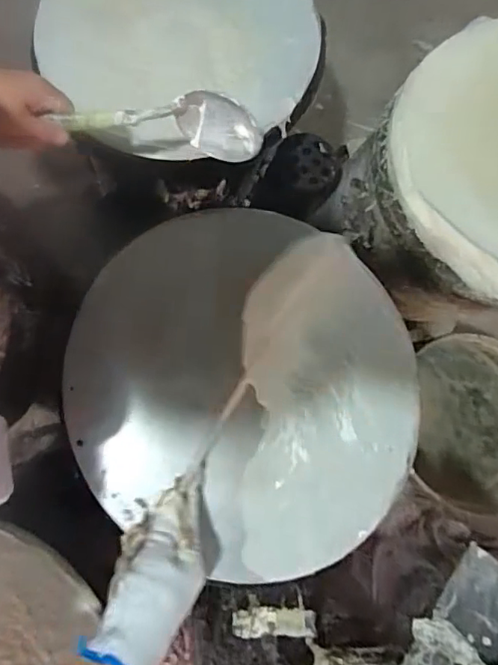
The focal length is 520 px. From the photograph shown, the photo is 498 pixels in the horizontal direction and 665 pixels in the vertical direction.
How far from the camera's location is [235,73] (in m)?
0.65

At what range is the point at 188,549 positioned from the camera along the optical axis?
0.52m

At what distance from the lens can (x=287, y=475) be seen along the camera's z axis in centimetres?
60.8

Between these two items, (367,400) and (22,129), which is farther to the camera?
(367,400)

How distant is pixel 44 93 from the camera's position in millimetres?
402

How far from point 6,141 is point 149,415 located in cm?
111.0

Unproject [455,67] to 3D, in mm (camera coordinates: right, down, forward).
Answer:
(277, -371, 711)

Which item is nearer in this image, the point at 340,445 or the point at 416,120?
the point at 340,445

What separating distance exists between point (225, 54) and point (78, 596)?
66.6 cm

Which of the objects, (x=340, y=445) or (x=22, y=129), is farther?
(x=340, y=445)

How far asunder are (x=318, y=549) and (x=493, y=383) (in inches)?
29.27

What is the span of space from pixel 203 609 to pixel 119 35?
98.4 cm

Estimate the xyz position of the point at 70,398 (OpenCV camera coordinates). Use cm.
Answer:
(-20.5, 6.8, 58.6)

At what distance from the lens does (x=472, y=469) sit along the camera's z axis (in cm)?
127.4

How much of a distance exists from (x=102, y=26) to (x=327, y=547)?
0.69 meters

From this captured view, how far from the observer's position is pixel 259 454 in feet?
1.99

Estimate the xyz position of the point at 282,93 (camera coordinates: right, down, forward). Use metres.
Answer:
(0.043, -0.323, 0.660)

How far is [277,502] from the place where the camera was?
603mm

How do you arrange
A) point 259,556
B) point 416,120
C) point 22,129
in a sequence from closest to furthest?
point 22,129 → point 259,556 → point 416,120

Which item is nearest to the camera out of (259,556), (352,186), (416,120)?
(259,556)

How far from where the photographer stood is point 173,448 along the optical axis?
1.959 feet

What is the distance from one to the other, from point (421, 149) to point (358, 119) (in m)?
0.95

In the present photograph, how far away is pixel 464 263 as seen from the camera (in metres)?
0.72
